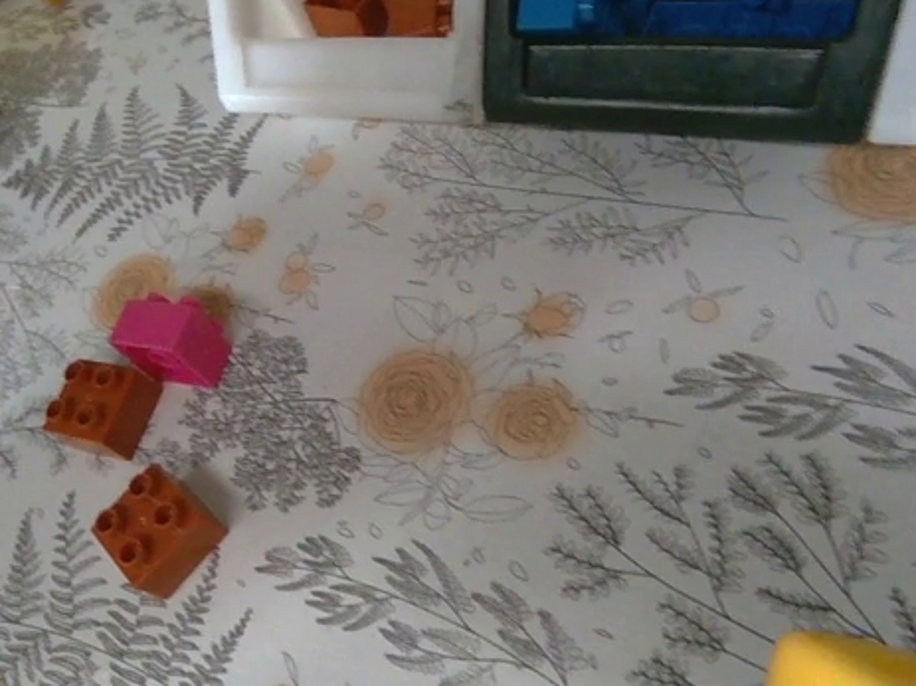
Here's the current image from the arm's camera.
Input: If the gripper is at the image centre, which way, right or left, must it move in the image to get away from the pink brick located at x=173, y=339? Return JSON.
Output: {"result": "right"}
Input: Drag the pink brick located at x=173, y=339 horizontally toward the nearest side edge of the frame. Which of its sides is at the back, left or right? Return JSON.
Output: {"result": "right"}
